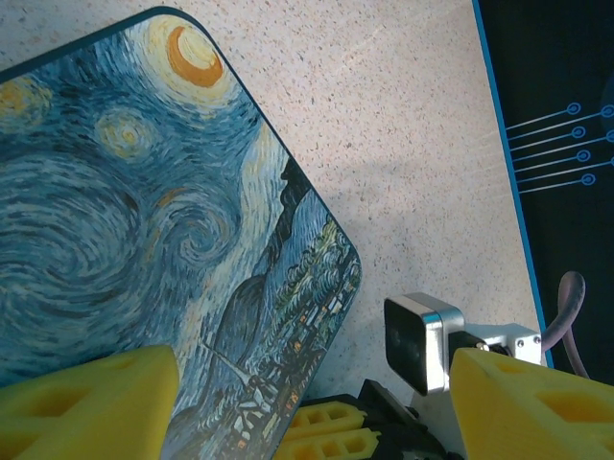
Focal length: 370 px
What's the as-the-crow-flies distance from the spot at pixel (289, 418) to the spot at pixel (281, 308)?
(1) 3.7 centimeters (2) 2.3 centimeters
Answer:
(1) 3.7 centimeters
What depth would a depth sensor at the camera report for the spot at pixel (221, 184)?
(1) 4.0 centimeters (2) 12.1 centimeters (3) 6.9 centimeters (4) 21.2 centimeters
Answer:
(2) 12.1 centimeters
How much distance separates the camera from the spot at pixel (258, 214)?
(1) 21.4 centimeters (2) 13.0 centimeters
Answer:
(2) 13.0 centimeters
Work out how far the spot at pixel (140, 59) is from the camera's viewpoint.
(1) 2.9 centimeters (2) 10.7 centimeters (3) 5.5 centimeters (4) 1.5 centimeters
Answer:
(2) 10.7 centimeters
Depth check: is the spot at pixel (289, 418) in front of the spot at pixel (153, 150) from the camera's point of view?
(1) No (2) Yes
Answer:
(1) No
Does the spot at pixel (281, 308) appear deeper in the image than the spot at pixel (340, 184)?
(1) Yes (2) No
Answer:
(2) No
